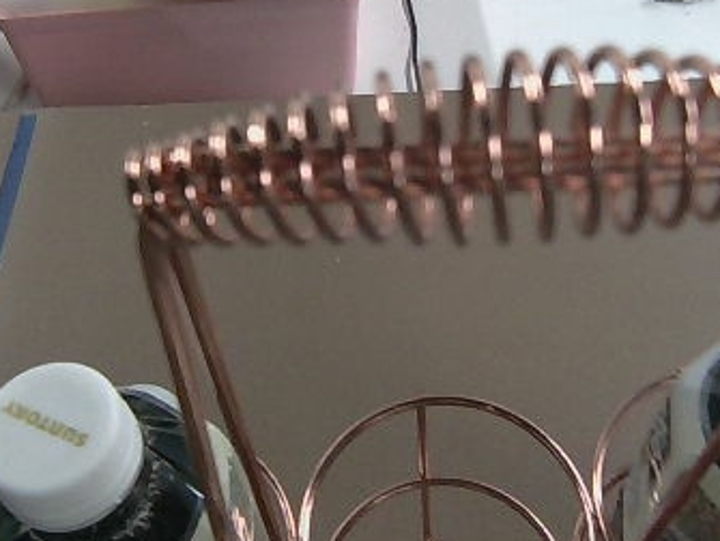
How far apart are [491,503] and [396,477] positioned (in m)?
0.041

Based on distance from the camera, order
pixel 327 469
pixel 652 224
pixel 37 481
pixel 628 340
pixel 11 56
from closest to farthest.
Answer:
1. pixel 37 481
2. pixel 327 469
3. pixel 628 340
4. pixel 652 224
5. pixel 11 56

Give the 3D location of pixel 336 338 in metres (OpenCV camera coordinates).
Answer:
(-0.011, 0.031, 0.472)

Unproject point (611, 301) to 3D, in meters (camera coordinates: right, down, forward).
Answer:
(0.120, 0.015, 0.478)

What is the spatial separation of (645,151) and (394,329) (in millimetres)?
353

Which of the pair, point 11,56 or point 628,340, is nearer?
point 628,340

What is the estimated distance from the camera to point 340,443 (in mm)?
437

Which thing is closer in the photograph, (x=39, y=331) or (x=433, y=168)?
(x=433, y=168)

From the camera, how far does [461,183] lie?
13.0 centimetres

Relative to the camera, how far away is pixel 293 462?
436mm

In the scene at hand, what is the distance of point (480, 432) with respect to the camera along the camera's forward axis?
440 mm

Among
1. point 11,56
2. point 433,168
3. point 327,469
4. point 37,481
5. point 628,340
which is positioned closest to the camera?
point 433,168

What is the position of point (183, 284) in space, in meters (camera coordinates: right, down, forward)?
(-0.027, 0.002, 0.158)

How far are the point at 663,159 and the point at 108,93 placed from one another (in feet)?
1.970

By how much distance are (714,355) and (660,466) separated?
3.6cm

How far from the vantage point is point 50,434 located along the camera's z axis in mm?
237

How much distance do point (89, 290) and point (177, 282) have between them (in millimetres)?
348

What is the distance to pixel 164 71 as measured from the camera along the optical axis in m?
0.666

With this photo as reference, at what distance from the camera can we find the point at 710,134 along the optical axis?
0.123 m

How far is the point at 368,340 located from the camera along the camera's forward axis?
0.471 metres

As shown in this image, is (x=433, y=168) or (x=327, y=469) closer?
(x=433, y=168)

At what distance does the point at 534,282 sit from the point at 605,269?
0.036 m

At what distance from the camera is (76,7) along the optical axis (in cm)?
61.6
